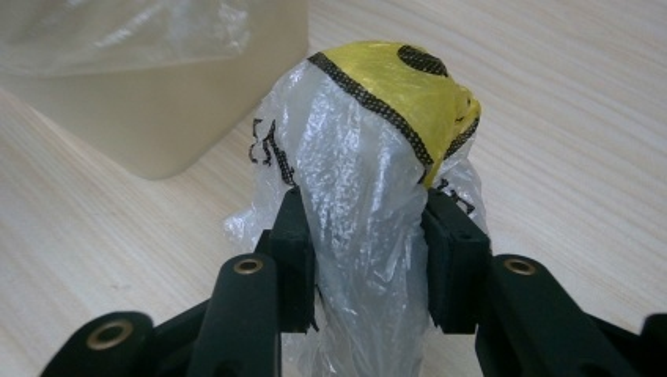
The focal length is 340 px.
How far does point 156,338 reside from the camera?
6.0cm

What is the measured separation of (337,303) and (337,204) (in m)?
0.023

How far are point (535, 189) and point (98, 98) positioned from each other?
8.10 inches

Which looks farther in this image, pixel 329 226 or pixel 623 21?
pixel 623 21

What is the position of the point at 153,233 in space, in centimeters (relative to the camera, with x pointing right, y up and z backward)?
(-9.3, -2.3, -17.6)

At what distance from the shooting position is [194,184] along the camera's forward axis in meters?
0.186

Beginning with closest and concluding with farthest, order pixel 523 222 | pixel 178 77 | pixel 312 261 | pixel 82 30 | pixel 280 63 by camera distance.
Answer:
pixel 312 261
pixel 82 30
pixel 178 77
pixel 523 222
pixel 280 63

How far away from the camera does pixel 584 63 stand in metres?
0.217

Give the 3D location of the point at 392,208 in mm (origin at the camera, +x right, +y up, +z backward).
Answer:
(14, -5, -80)

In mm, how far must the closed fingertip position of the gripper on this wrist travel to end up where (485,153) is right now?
113

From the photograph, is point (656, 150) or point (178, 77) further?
point (656, 150)

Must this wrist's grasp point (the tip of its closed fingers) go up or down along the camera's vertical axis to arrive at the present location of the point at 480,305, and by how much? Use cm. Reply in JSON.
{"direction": "down", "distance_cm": 1.9}

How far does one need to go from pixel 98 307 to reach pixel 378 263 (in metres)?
0.152

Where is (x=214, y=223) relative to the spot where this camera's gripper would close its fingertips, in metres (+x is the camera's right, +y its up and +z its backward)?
(-0.070, -0.012, -0.065)

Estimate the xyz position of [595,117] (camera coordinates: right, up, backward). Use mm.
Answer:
(155, 42, -201)

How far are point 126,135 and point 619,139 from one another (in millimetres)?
257

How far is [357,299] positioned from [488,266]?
0.097 feet

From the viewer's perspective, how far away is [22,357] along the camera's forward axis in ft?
0.503

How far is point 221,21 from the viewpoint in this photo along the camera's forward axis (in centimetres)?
12.2

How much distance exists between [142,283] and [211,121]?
87mm

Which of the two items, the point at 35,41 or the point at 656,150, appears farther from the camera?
the point at 656,150

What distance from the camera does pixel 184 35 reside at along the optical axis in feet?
0.387

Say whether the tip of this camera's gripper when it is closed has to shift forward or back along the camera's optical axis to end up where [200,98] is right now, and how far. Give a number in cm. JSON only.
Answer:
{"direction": "forward", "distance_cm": 4.8}

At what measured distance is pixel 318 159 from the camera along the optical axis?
0.278 feet

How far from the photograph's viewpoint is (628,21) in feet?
0.756

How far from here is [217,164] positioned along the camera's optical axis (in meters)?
0.191

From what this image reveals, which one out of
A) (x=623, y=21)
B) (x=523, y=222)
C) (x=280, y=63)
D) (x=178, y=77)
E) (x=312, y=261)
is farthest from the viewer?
(x=623, y=21)
